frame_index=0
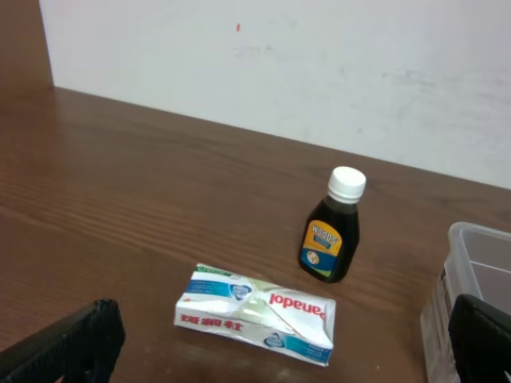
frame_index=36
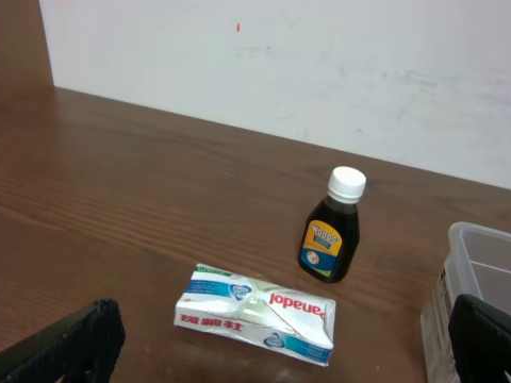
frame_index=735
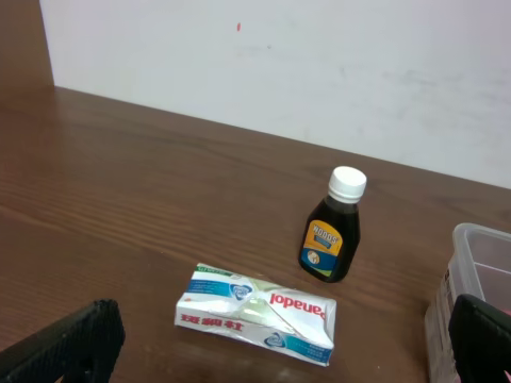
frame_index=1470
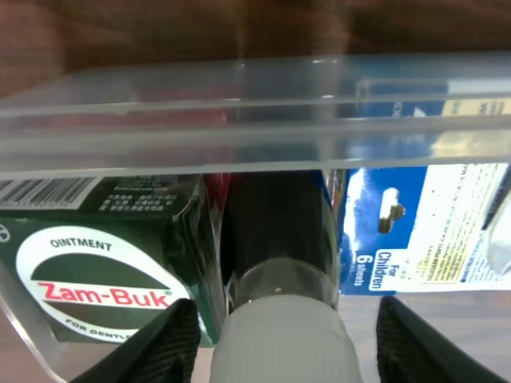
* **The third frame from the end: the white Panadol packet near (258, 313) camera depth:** 259 millimeters
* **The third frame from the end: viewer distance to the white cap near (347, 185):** 289 millimeters
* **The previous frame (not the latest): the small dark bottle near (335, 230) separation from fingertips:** 220 millimeters
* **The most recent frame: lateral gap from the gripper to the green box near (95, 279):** Left 53 millimeters
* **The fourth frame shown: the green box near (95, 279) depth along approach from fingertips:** 9 millimeters
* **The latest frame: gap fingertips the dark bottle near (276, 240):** 24 millimeters
